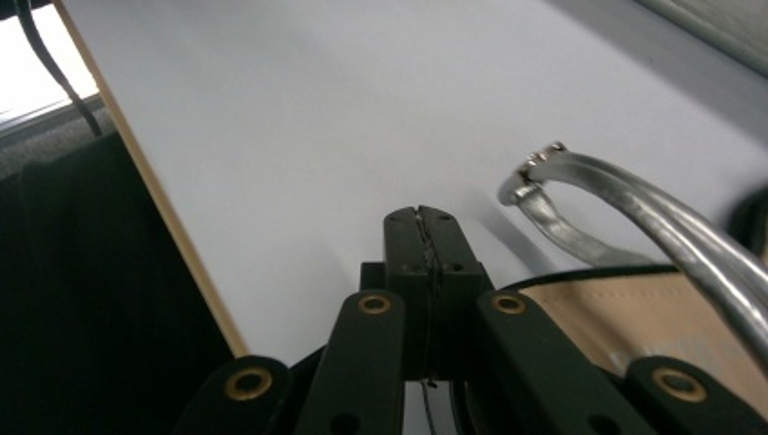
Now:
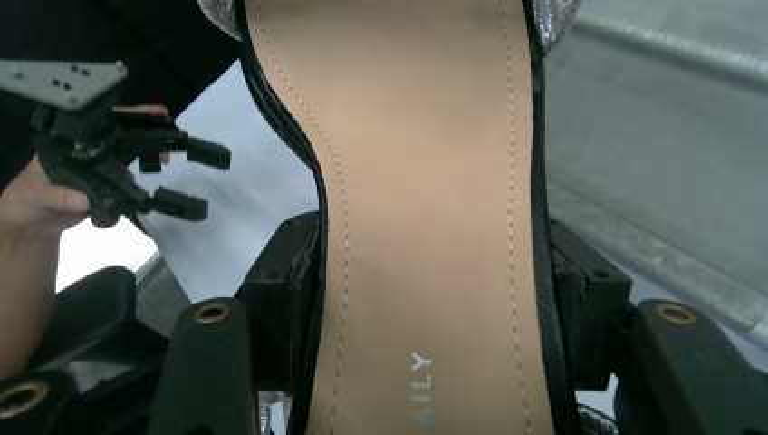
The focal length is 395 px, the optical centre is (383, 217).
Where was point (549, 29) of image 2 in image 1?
out of view
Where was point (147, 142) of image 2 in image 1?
out of view
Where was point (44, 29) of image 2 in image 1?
out of view
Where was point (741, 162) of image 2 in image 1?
out of view
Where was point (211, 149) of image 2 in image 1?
out of view
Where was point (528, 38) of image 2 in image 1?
out of view
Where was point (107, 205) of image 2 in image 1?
out of view
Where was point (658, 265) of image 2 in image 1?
out of view
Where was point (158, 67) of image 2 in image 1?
out of view
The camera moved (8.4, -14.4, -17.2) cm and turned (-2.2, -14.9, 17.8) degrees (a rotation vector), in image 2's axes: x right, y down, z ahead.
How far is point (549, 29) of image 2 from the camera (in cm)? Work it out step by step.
In image 1: out of view, so can't triangulate
Estimated depth ≈ 8.5 cm
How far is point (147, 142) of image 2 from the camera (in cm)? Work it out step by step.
In image 1: out of view, so can't triangulate
Estimated depth ≈ 34.6 cm
